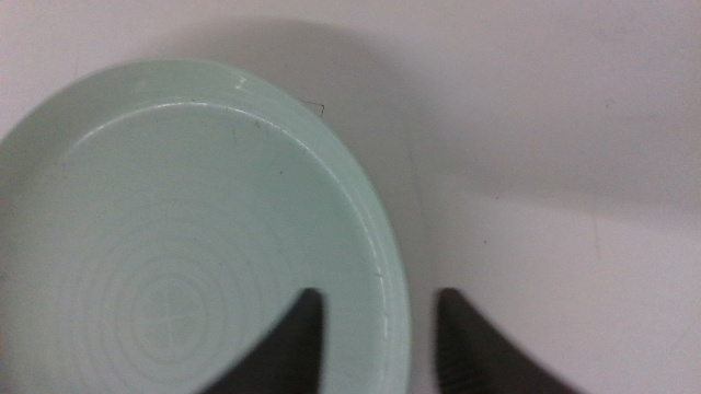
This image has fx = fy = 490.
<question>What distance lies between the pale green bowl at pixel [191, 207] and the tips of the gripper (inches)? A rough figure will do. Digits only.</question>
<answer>4</answer>
